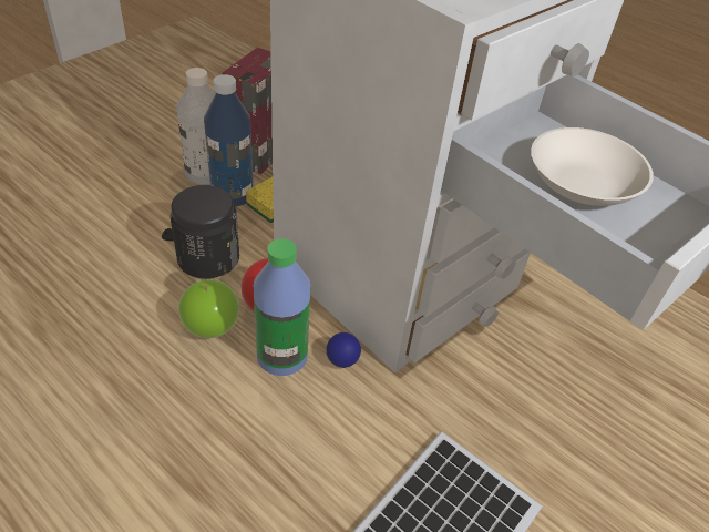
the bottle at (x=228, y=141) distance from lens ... 92.0 cm
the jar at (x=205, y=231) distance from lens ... 83.5 cm
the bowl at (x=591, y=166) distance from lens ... 66.6 cm
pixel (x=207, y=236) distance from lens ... 83.5 cm
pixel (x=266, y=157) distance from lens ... 106.0 cm
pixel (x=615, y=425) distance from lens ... 78.2 cm
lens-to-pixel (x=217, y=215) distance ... 83.5 cm
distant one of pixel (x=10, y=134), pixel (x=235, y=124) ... pixel (x=10, y=134)
